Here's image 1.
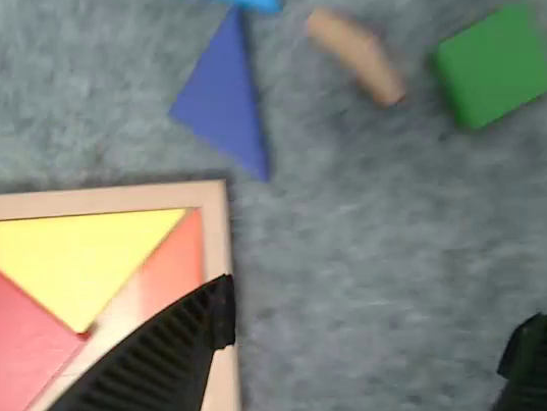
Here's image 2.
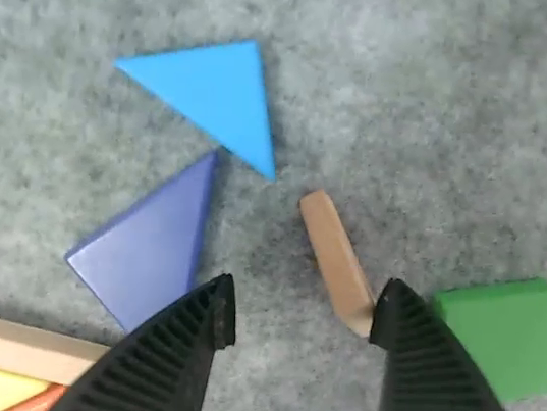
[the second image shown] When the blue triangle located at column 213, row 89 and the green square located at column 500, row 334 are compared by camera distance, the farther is the green square.
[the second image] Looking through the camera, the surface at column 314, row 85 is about 12cm away.
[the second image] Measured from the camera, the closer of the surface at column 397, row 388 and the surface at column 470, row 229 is the surface at column 397, row 388.
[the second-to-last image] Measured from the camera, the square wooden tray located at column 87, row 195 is 19cm away.
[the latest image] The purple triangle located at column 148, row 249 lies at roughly 12cm from the camera.
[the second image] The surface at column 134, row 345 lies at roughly 9cm from the camera.
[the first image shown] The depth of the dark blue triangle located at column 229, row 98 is 18cm.
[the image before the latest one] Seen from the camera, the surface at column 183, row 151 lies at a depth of 19cm.
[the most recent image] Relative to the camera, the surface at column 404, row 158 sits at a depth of 13cm.
